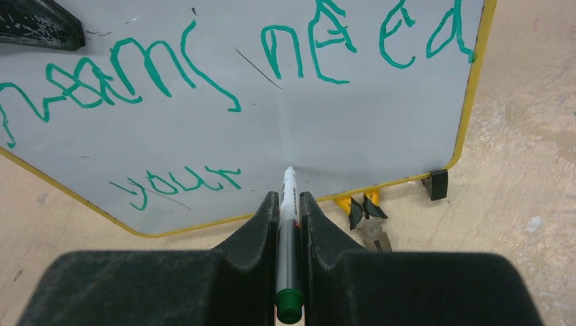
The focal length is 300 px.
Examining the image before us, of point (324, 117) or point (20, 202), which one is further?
point (20, 202)

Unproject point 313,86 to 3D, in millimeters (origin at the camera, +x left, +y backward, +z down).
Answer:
(-11, -170, -47)

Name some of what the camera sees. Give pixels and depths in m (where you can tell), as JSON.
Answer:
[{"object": "upright whiteboard", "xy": [380, 129], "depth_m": 0.202}, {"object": "green marker", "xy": [288, 182]}]

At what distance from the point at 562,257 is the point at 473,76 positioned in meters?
0.17

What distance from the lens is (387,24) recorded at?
14.7cm

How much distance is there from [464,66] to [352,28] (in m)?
0.07

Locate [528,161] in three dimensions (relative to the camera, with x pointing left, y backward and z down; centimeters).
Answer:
(-20.4, -25.4, -0.5)

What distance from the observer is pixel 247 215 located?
0.889 ft

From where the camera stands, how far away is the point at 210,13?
13.4cm

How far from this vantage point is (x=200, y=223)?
27.5 cm

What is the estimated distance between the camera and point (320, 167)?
22.7 centimetres

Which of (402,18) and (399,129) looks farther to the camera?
(399,129)

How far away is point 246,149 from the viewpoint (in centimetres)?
20.5

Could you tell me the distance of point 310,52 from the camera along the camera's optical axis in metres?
0.15

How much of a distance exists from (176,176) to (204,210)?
50 mm

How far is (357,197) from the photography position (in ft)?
0.90

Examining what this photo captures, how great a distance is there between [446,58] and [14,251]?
477 mm

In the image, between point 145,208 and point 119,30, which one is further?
point 145,208
